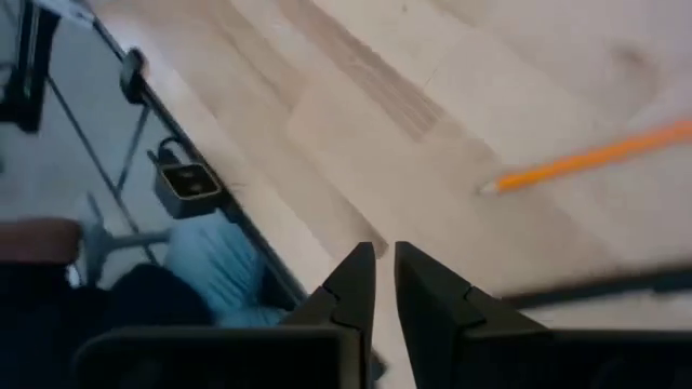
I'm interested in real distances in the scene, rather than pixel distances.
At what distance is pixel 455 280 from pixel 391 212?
16.9 cm

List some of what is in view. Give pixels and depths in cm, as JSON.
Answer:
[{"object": "thin dark pen", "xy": [606, 283], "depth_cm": 18.0}, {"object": "orange pencil", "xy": [589, 160], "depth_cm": 17.6}]

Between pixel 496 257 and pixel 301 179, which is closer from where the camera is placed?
pixel 496 257

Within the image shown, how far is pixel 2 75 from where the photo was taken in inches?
22.33

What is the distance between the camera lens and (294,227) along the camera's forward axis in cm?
30.0

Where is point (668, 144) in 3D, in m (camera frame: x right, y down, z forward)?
(0.148, -0.024, 0.160)

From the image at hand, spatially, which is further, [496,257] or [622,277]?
[496,257]

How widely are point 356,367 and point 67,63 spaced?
2.219 ft

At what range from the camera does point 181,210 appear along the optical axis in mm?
303

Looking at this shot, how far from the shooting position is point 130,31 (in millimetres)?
407

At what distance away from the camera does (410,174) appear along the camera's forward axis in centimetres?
23.4

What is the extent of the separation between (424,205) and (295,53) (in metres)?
0.156

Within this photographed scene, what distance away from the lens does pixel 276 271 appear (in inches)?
12.62

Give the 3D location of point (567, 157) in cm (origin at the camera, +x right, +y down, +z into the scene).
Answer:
(11.5, -2.1, 18.3)

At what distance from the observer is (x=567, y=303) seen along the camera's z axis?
191 mm

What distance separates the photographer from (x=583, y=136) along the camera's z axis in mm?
178

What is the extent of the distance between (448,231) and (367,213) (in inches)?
2.39

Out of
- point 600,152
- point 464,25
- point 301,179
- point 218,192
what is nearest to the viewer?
point 600,152
